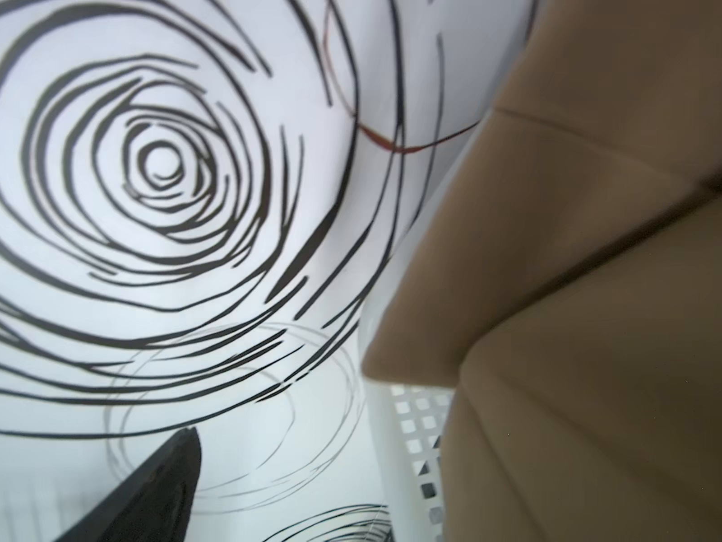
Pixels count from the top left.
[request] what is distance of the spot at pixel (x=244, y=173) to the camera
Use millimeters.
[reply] 144 mm.
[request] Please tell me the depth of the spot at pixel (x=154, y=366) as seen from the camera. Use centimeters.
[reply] 17.4 cm.
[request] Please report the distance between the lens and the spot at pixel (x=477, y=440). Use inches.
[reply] 3.6 in.
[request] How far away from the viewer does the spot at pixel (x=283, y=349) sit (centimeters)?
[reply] 20.5 cm.
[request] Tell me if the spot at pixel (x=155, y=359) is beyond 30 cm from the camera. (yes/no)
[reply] No.
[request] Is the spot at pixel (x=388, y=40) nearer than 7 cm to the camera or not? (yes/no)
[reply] No.
